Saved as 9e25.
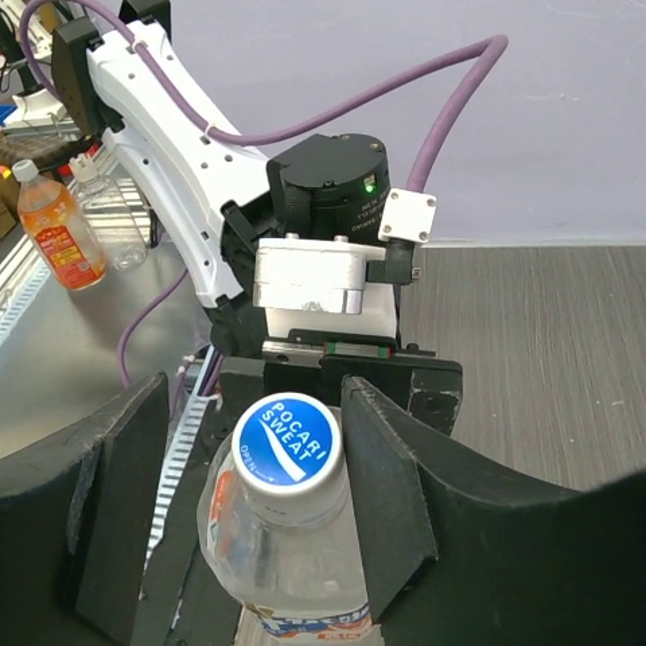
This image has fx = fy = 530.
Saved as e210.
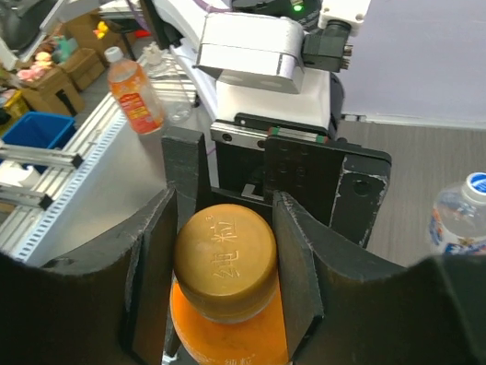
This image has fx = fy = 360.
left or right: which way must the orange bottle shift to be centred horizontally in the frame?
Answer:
right
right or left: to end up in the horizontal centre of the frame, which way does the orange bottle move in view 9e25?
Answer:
right
